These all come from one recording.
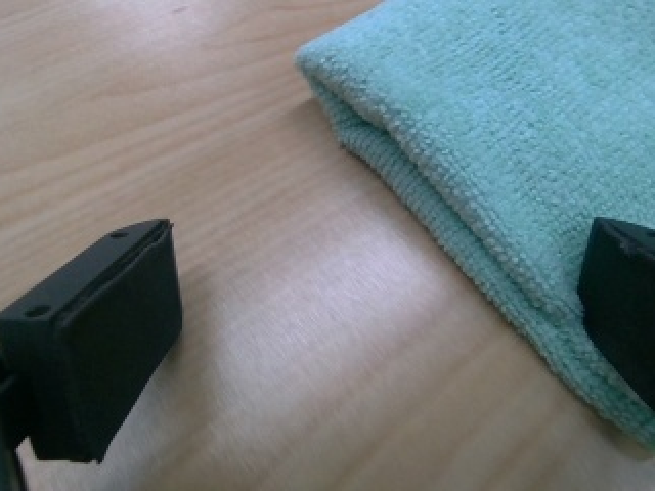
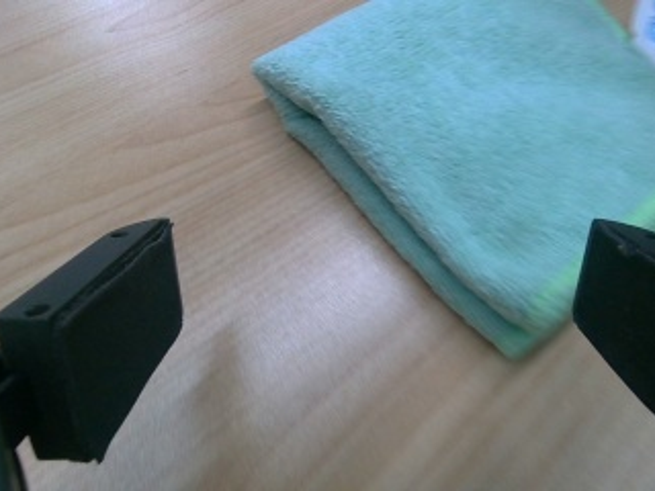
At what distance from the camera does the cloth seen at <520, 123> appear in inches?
approx. 5.7 in
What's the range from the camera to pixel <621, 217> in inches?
approx. 5.1 in
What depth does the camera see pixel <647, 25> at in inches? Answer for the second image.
approx. 6.5 in
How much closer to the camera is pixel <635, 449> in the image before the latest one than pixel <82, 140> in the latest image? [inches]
2.6 in
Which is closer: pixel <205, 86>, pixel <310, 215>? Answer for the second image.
pixel <310, 215>
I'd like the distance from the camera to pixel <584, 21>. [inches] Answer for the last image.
approx. 6.3 in
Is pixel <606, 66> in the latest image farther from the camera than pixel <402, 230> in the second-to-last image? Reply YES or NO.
YES
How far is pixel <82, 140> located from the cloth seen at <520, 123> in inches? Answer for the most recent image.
approx. 5.8 in
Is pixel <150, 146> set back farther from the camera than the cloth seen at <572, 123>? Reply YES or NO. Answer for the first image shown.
YES
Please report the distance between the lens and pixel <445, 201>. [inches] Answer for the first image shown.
approx. 3.8 in
